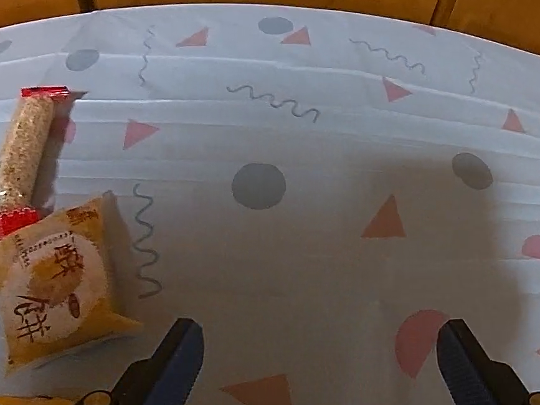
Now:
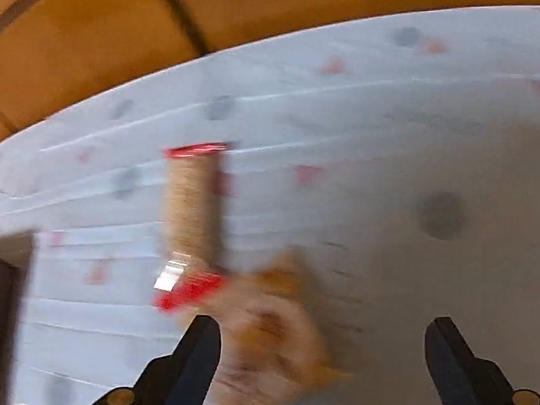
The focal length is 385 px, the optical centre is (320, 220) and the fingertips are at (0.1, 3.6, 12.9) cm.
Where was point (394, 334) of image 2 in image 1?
[186, 292]
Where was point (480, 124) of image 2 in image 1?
[318, 111]
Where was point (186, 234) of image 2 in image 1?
[13, 166]
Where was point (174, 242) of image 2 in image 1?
[2, 172]
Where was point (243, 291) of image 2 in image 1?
[51, 227]
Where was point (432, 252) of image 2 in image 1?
[238, 219]
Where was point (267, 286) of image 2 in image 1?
[72, 225]
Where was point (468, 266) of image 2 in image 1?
[273, 238]
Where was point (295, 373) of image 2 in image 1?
[83, 313]
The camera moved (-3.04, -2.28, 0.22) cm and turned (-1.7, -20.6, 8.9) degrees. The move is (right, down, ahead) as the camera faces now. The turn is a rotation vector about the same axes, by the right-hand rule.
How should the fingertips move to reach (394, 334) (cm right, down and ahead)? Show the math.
Match in image 1: (186, 292)
Lens distortion: too large to triangulate
Depth ≈ 18.4 cm
Right of the camera ≈ 3.7 cm
Down from the camera ≈ 5.7 cm
From the fingertips = (right, down, depth) - fingertips = (3.7, 5.7, 18.4) - (0.1, 3.6, 12.9) = (3.6, 2.1, 5.5) cm
Between the fingers? no
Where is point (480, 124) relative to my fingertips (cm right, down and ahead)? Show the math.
Match in image 1: (318, 111)
Lens distortion: too large to triangulate
Depth ≈ 23.3 cm
Right of the camera ≈ 10.6 cm
Down from the camera ≈ -6.3 cm
From the fingertips = (right, down, depth) - fingertips = (10.6, -6.3, 23.3) - (0.1, 3.6, 12.9) = (10.5, -9.9, 10.4) cm
Between the fingers? no
